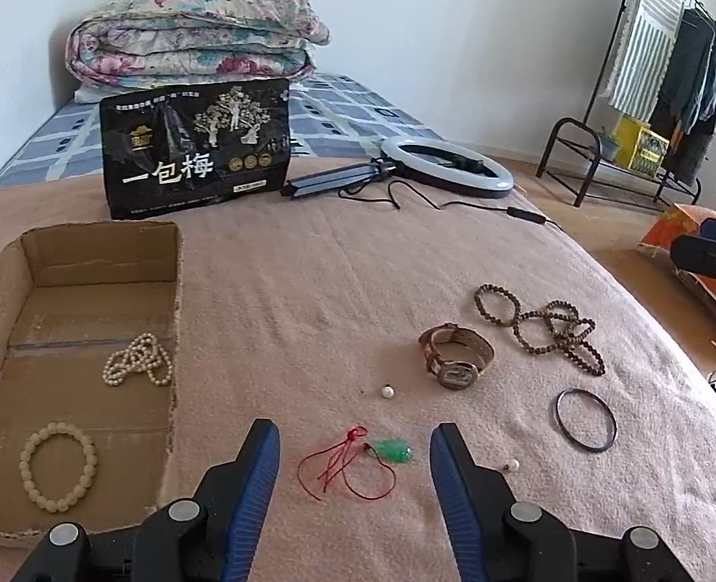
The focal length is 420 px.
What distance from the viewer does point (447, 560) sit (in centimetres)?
20.9

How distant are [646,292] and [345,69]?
4.952ft

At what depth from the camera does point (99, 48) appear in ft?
2.657

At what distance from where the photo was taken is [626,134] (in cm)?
182.4

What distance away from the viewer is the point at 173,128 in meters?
0.417

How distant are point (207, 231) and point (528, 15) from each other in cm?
205.7

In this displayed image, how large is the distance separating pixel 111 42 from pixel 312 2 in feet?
2.847

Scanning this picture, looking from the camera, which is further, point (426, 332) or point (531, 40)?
point (531, 40)

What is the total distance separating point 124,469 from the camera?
21.0 centimetres

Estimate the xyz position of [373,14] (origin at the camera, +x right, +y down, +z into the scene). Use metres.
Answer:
(0.069, -1.168, 1.470)

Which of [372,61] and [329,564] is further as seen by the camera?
[372,61]

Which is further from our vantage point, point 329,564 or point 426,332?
point 426,332

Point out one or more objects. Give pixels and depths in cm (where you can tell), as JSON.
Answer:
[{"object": "red-corded green pendant", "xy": [393, 451], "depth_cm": 26.6}, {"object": "black bag", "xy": [197, 149], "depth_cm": 44.9}, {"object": "cream bracelet", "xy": [58, 466]}, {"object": "cardboard box", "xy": [41, 373], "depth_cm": 24.4}, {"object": "pearl necklace", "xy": [140, 360]}]

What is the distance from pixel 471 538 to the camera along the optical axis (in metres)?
0.071

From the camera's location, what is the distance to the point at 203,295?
0.356 meters

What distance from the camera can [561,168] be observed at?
219.6 centimetres

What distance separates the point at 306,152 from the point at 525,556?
0.742 metres

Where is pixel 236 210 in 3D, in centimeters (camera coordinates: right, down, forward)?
(-14.8, -9.9, 48.6)
